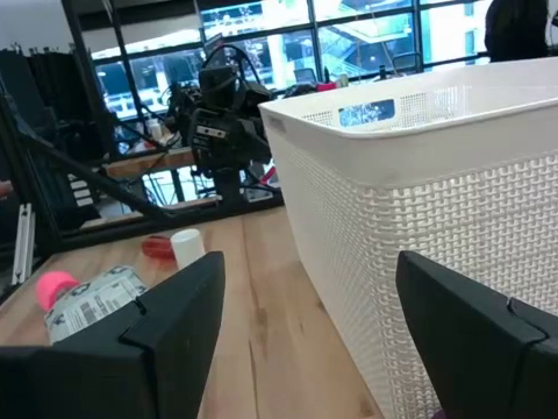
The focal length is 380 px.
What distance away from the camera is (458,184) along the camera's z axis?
0.161 meters

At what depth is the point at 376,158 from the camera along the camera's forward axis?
6.15 inches

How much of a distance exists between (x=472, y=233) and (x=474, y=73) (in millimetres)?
394

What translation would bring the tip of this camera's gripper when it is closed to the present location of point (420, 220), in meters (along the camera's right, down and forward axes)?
(0.050, -0.014, 0.057)

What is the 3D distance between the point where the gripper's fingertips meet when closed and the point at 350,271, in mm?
140

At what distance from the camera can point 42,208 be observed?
0.702 m

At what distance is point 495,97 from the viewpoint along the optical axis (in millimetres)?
449

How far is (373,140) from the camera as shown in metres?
0.152

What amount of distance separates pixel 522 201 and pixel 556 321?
123 mm

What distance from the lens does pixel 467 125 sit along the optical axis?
150 mm

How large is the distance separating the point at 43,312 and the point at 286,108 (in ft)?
1.399

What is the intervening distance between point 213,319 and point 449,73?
532mm

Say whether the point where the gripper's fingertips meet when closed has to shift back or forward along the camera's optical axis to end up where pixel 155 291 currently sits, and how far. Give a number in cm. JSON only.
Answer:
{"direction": "back", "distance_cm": 3.1}

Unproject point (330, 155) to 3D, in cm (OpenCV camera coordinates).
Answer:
(2.7, -2.8, 19.7)

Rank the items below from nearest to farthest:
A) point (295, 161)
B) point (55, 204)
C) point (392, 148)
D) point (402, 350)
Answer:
point (392, 148)
point (402, 350)
point (295, 161)
point (55, 204)

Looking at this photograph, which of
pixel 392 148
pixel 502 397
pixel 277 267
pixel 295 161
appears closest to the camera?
pixel 502 397

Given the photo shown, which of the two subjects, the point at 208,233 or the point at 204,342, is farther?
the point at 208,233

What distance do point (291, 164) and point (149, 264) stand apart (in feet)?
1.206

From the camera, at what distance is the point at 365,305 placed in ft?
0.754

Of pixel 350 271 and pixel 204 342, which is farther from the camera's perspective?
pixel 350 271

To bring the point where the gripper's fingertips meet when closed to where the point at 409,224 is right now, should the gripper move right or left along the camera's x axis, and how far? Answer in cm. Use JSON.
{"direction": "right", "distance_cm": 4.6}

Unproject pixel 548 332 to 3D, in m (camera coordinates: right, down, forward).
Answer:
(0.046, 0.021, 0.063)

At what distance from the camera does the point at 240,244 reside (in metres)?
0.607

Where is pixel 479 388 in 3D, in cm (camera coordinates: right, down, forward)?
(3.9, 3.4, 7.2)

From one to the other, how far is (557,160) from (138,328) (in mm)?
184

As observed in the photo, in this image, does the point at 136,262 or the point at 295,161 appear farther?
the point at 136,262

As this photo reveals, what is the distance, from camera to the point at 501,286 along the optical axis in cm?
18.6
